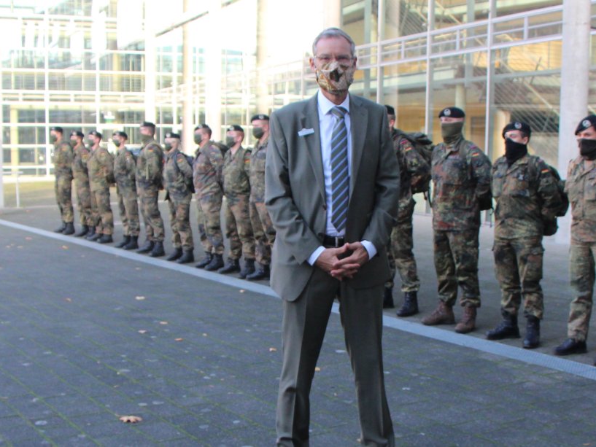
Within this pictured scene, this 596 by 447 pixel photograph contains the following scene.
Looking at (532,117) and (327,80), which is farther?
(532,117)

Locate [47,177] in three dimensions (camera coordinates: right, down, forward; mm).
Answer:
(-12796, -2344, 41656)

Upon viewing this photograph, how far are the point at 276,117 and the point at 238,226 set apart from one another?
24.9 feet

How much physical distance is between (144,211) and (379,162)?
989 centimetres

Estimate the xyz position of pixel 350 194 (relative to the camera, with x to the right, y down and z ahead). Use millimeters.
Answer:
(247, -137, 3809)

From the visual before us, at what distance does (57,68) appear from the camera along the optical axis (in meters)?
42.0

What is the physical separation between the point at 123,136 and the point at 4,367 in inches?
345

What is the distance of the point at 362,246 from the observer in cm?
376

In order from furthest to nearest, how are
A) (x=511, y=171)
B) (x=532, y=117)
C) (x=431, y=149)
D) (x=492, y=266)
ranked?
(x=532, y=117), (x=492, y=266), (x=431, y=149), (x=511, y=171)

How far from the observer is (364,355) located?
156 inches

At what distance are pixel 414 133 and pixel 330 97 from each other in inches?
183

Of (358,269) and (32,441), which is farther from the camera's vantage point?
(32,441)

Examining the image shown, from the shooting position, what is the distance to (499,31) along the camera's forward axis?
15.8 metres

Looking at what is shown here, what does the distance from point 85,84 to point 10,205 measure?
1837 centimetres

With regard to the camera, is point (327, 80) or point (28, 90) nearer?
point (327, 80)

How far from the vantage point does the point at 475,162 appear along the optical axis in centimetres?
740

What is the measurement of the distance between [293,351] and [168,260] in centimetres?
895

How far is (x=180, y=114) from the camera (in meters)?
32.6

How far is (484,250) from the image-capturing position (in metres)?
13.1

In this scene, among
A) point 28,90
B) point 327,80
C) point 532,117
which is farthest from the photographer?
point 28,90

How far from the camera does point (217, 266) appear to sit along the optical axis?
38.4 ft

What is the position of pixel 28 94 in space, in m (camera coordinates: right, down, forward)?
(-13.67, -6.54, 41.39)

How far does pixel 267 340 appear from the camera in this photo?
23.6 feet
